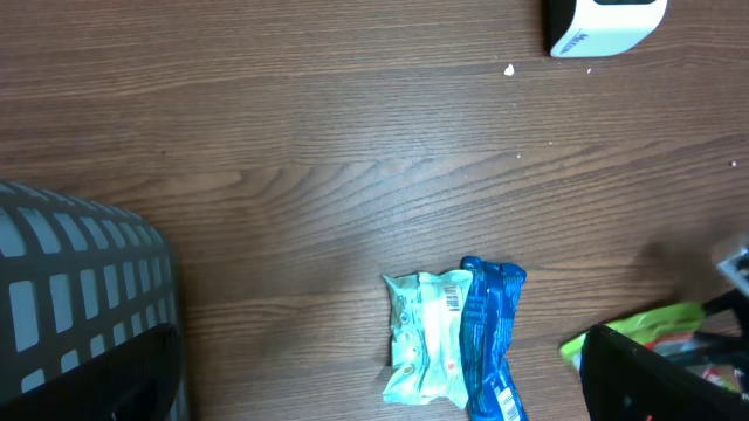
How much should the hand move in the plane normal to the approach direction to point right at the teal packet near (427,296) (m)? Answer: 0.048 metres to the right, then 0.154 metres down
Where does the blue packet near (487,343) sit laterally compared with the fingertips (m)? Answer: 0.103 metres to the right
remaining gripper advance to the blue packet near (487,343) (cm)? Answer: 19.1 centimetres
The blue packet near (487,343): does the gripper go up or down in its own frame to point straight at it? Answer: down
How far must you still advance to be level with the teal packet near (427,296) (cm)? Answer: 21.2 centimetres
